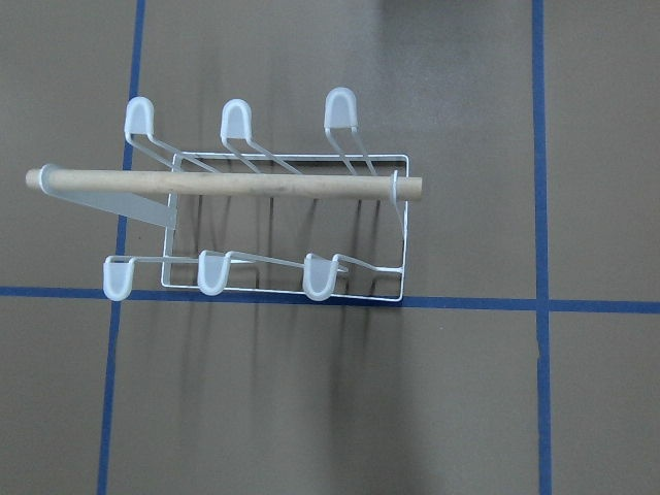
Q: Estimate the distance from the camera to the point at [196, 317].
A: Approx. 45.7 centimeters
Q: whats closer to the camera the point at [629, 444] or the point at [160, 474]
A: The point at [629, 444]
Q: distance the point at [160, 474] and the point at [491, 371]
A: Approx. 31.8 centimeters
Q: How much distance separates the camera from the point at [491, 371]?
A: Approx. 40.8 centimeters
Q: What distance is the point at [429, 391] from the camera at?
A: Approx. 41.4 centimeters
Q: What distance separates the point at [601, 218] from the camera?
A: Approx. 40.7 centimeters
